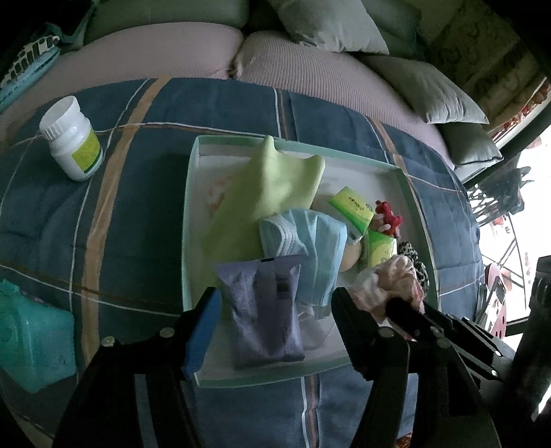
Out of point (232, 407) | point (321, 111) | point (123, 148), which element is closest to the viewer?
point (232, 407)

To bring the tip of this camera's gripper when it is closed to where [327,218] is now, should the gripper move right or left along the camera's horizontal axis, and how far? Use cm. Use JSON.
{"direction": "right", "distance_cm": 4.6}

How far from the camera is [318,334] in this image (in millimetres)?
190

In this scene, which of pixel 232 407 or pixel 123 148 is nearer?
pixel 232 407

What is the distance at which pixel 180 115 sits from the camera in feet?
0.758

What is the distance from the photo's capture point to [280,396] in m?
0.157

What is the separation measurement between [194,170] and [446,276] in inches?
16.01

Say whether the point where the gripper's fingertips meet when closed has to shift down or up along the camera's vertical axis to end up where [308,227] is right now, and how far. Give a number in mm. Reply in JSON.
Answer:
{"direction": "up", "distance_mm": 42}

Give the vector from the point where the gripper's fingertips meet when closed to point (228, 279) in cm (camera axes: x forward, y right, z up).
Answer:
(1.8, -3.4, 0.4)

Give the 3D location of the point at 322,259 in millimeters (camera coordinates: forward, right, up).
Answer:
(170, 40, -19)

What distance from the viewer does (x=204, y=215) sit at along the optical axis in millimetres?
197

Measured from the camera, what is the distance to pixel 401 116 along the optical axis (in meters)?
0.445

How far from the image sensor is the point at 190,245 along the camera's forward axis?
17.8 centimetres

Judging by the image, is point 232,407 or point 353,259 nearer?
point 232,407

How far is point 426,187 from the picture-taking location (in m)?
0.330

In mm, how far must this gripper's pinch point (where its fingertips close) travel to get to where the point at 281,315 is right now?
35

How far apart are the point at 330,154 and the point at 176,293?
23.4 cm

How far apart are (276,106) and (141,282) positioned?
0.306 m

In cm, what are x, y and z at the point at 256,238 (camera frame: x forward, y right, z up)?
(16.4, -1.4, -0.1)

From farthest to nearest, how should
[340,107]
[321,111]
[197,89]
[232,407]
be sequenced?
[340,107], [321,111], [197,89], [232,407]

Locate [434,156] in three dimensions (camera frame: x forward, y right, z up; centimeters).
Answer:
(39.6, 41.0, 20.6)

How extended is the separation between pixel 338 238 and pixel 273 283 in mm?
68

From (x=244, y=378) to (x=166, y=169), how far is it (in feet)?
0.730

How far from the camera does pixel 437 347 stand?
0.062m

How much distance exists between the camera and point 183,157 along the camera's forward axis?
0.213m

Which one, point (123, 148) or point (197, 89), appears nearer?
point (123, 148)

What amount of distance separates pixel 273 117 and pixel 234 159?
10.9 cm
